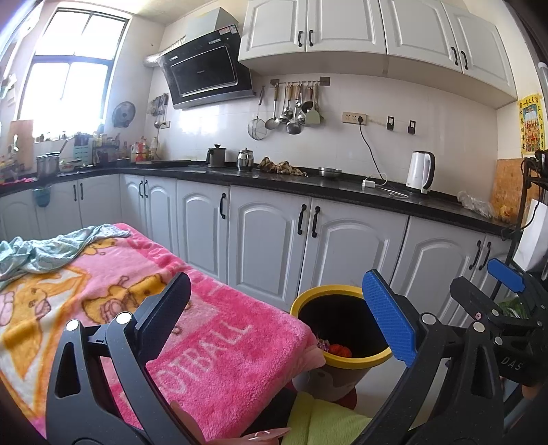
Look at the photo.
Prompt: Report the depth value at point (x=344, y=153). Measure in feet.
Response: About 4.1ft

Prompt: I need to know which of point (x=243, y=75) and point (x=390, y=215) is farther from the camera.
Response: Point (x=243, y=75)

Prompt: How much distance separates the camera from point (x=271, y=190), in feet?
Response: About 2.9ft

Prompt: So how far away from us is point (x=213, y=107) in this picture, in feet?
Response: About 5.2ft

